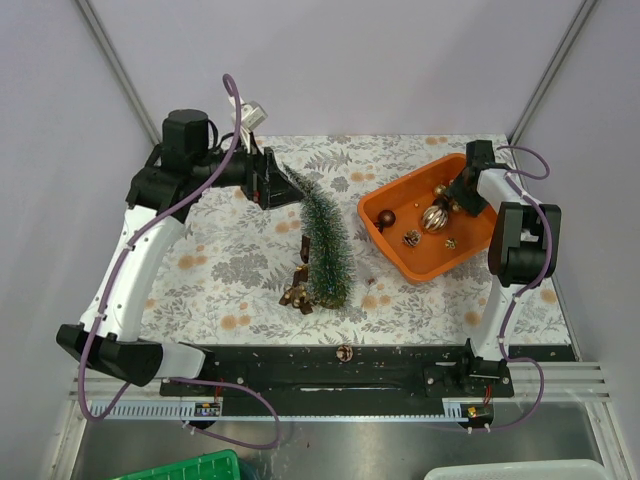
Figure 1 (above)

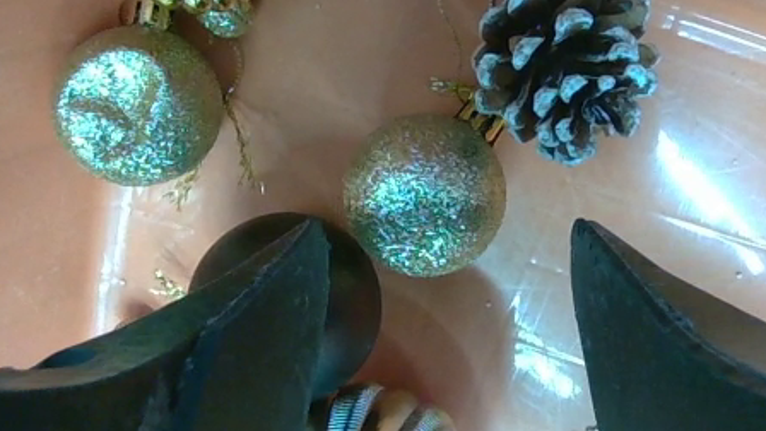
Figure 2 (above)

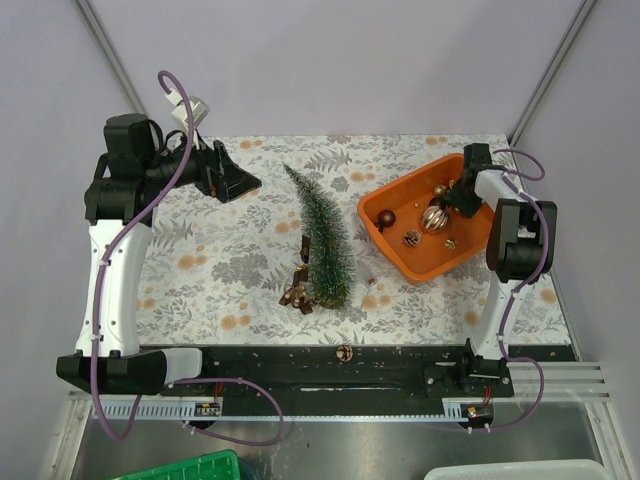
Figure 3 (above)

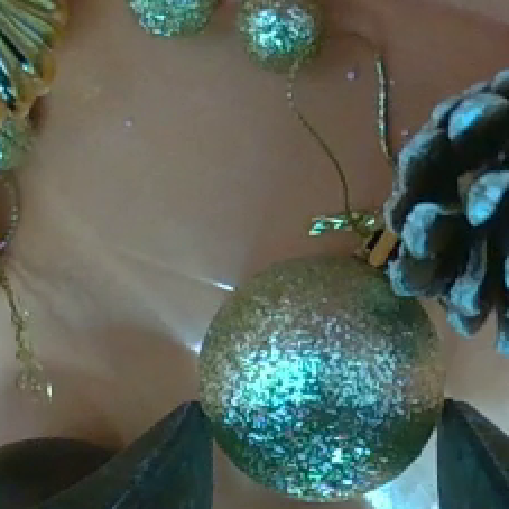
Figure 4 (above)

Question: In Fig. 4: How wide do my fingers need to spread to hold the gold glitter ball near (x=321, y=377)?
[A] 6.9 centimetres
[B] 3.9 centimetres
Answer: [B] 3.9 centimetres

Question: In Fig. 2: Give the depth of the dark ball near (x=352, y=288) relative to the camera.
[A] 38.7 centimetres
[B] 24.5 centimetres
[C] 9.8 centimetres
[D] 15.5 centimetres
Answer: [D] 15.5 centimetres

